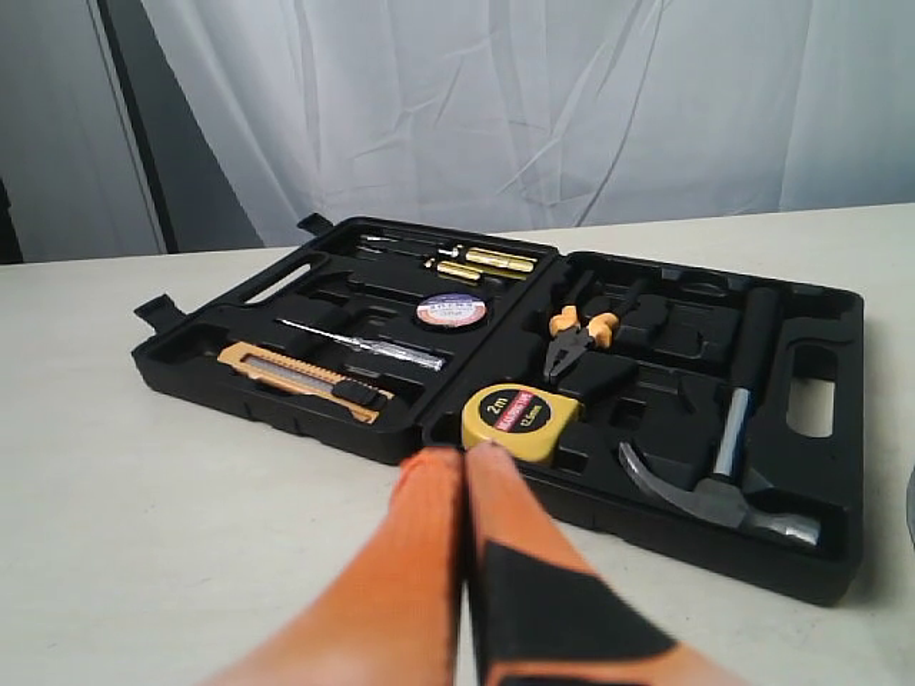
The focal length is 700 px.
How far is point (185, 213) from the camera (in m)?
1.03
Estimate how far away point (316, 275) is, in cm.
57.0
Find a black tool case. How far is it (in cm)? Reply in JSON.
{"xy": [652, 392], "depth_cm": 42.7}
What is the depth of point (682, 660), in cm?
6.2
